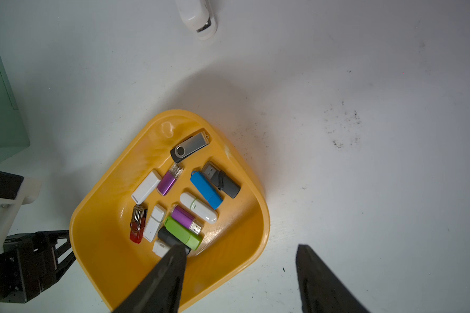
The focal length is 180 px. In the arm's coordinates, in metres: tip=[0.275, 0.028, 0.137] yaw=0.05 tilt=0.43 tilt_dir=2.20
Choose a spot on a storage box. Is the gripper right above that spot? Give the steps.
Storage box: at (99, 228)
Going straight down, the gripper lands at: (262, 185)
Offset right in the picture: about -0.228 m
Offset up in the picture: about -0.069 m
Picture right, in the arm's axes = (cos(yaw), sin(yaw)) = (cos(0.05), sin(0.05)) = (0.999, 0.050)
Picture up, in the arm's axes = (-sin(yaw), cos(yaw)) = (-0.050, 0.999)
Move = offset right * picture right + offset up * picture up = -0.228 * (0.999, 0.050) + (-0.069) * (-0.050, 0.999) = (-0.224, -0.080) m
Target = tip + move = (0.275, 0.028) + (-0.224, -0.080) = (0.051, -0.052) m
Distance to move = sqrt((-0.224)^2 + (-0.080)^2) = 0.238 m
Lined up (within 0.02 m)? 0.238 >= 0.02, so no
